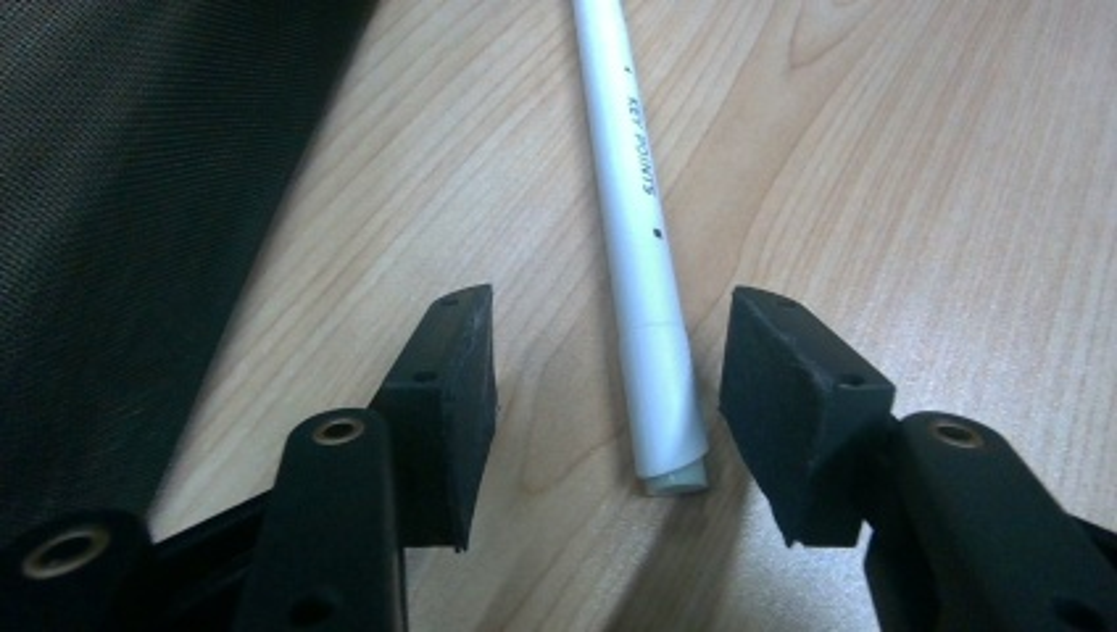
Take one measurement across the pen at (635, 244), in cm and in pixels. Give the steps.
Physical span ~ 1.2 cm
Edge pixels: (608, 249), (668, 240)
Span in the image = sqrt((668 - 608)**2 + (249 - 240)**2) = 61 px
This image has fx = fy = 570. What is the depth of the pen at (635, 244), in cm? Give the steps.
Distance from the camera = focal length * physical span / span in the image = 570 * 1.2 / 61 = 11.2 cm
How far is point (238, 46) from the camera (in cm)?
11.1
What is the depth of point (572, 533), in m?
0.098
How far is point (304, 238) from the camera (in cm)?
12.8
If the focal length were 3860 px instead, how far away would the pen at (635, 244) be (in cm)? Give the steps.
Distance from the camera = focal length * physical span / span in the image = 3860 * 1.2 / 61 = 75.9 cm
